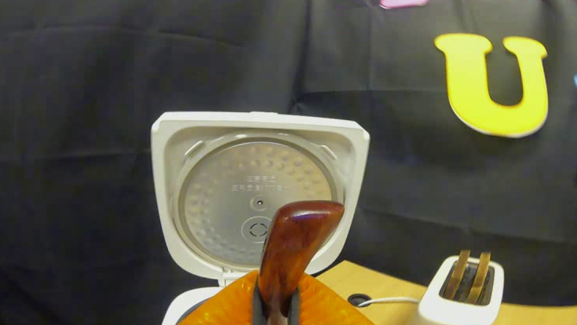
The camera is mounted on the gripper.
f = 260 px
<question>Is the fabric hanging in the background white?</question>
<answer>No, the fabric in the background is black.</answer>
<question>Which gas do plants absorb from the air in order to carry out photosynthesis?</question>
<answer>Plants absorb carbon dioxide from the air in order to carry out photosynthesis.</answer>
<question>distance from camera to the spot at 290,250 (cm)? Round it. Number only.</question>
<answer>9</answer>
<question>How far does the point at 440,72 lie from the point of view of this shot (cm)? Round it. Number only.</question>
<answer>61</answer>
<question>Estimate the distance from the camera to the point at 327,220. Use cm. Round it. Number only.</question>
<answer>9</answer>
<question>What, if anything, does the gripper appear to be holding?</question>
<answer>The gripper appears to be holding a glossy reddish-brown object that resembles a wooden handle.</answer>
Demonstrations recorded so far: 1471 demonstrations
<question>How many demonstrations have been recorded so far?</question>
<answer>1471 demonstrations</answer>
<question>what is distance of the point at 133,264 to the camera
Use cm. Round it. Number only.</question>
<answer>61</answer>
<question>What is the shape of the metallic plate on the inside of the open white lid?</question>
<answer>Round</answer>
